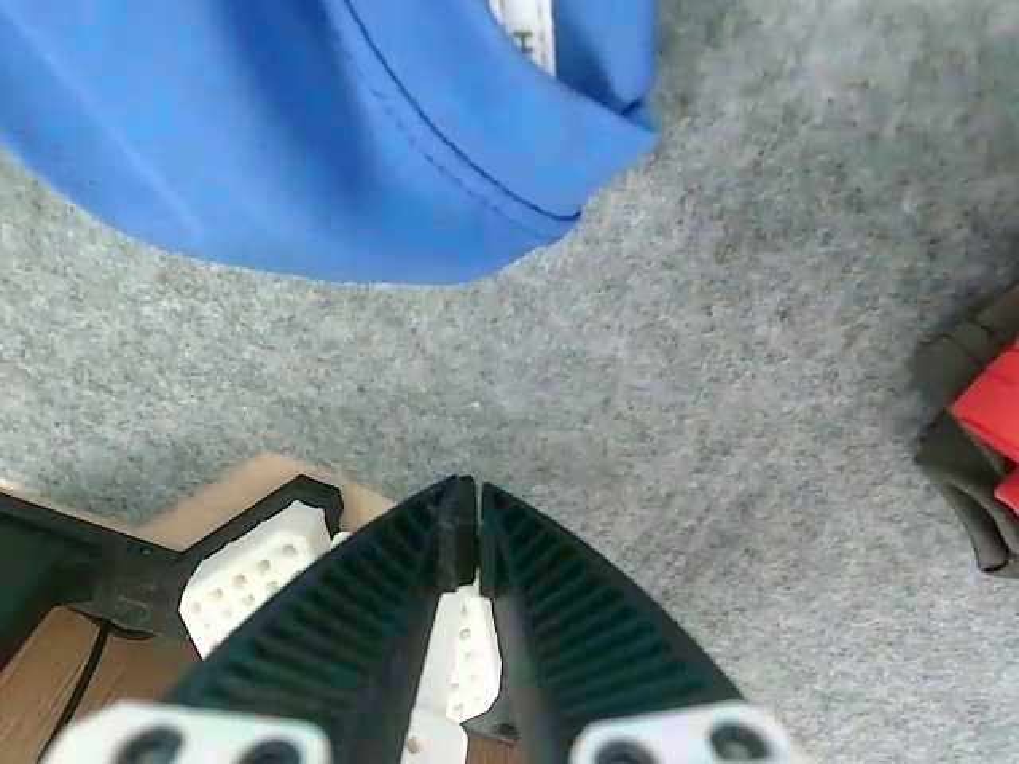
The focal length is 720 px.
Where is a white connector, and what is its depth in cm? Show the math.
Position in the image: (231, 584)
Opposite edges: (185, 624), (317, 510)
Span in pixels = sqrt((317 - 185)^2 + (624 - 510)^2) = 174 px
Physical span ≈ 5.8 cm
Distance = focal length * physical span / span in pixels = 720 * 5.8 / 174 = 24.0 cm
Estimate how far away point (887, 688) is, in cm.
25.9
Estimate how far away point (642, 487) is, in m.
0.219
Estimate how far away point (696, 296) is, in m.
0.188
